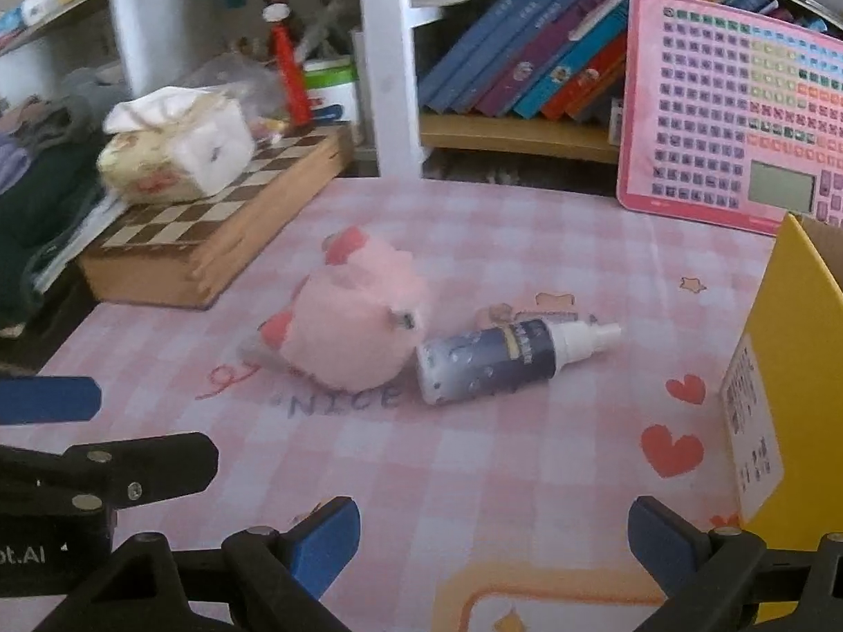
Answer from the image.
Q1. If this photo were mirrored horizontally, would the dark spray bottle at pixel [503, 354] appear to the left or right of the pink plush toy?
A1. left

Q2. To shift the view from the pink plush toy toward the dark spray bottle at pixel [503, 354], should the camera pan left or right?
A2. right

